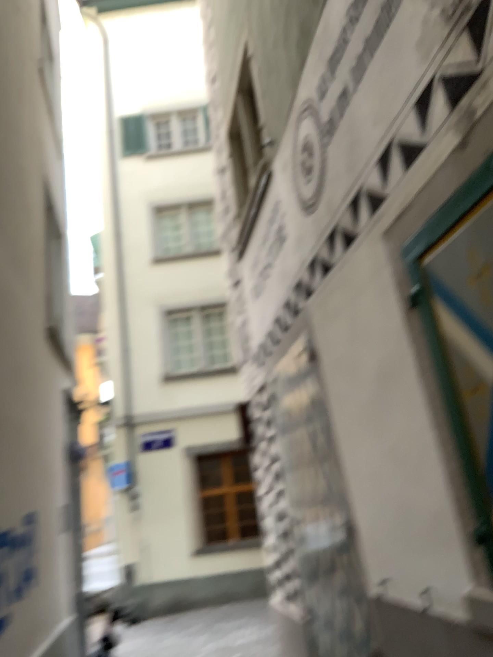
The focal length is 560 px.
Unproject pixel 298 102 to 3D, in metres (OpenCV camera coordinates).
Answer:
(0.34, -1.50, 3.73)

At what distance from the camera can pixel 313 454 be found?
408 cm

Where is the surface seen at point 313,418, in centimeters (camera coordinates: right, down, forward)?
(47, 66, 399)

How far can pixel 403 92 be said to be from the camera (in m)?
2.40

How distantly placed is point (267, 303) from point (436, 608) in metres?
2.85

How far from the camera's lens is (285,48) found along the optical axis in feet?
13.2

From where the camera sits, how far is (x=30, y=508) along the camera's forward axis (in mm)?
4238

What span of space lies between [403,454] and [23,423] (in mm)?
2934

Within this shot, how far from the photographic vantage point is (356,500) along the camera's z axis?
3354 mm

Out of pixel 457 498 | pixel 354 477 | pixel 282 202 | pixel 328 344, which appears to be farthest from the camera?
pixel 282 202

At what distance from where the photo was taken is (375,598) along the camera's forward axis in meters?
3.21

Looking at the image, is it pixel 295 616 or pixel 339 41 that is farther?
pixel 295 616

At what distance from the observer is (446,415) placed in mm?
2346

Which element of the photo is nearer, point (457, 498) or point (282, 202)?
point (457, 498)

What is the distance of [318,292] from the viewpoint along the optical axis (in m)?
3.76

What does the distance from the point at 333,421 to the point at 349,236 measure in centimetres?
121

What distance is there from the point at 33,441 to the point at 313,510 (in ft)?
7.55

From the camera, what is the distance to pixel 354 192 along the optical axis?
299cm

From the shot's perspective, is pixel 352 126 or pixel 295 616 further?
pixel 295 616

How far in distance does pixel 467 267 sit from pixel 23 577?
138 inches

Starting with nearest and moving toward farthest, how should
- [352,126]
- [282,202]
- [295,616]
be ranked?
[352,126]
[282,202]
[295,616]

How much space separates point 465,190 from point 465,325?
51 centimetres

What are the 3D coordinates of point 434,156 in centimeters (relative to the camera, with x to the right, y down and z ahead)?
(75, -69, 224)
